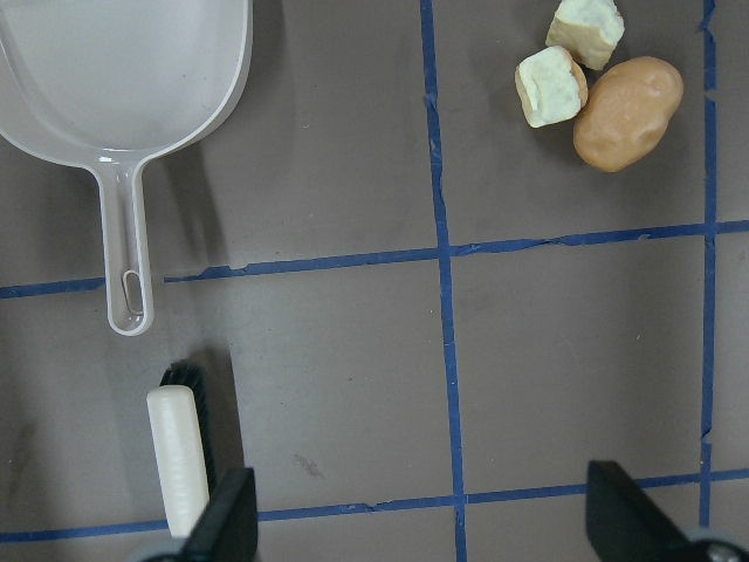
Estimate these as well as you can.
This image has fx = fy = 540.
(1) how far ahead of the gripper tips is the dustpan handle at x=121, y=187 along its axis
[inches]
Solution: about 10.5 in
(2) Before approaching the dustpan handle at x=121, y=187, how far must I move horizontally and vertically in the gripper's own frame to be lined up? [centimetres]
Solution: 20.7 cm to the left and 10.0 cm up
